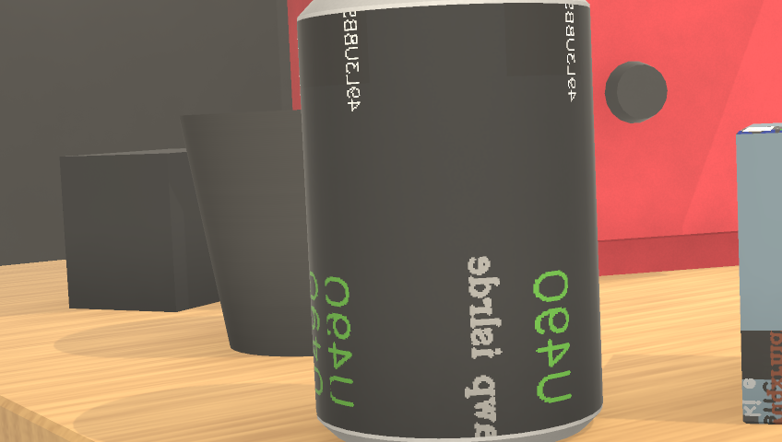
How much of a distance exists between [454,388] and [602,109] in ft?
1.082

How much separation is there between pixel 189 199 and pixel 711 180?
0.243 m

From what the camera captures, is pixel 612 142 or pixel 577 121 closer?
pixel 577 121

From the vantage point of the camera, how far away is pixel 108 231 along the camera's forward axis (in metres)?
0.592

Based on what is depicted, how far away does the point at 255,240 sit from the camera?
45.2 cm

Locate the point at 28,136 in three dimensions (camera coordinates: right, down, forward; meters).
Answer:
(-0.265, -0.062, 0.984)

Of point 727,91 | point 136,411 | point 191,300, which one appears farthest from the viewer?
point 727,91

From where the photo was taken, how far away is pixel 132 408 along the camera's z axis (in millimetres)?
386

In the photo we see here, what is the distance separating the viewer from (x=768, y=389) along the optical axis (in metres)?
0.332

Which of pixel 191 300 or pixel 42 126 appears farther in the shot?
pixel 42 126

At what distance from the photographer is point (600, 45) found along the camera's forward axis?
24.27 inches

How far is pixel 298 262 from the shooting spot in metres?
0.450

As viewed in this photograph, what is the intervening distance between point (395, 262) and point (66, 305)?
341mm

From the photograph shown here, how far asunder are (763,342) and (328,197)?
0.369 ft

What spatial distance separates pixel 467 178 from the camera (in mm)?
308

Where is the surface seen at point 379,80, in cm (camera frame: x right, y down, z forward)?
(-0.3, -3.2, 31.0)

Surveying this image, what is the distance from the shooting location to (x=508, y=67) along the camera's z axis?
0.309 m
